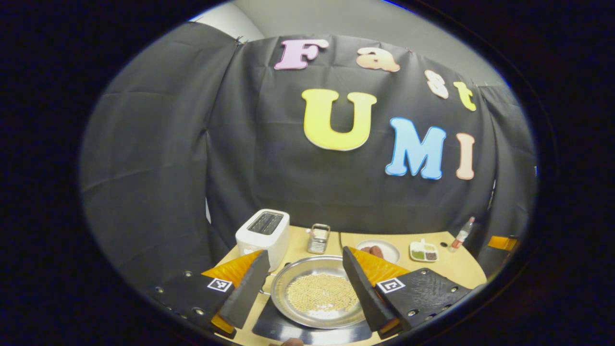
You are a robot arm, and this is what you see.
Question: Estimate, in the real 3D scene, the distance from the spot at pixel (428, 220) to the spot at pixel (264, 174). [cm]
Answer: Roughly 98.4 cm.

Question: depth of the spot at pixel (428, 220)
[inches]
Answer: Roughly 26.3 in.

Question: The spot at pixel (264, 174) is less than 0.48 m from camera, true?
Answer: No.

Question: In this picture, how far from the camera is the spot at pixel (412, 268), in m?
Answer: Roughly 0.403 m.

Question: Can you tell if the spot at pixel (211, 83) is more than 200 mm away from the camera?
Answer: Yes.

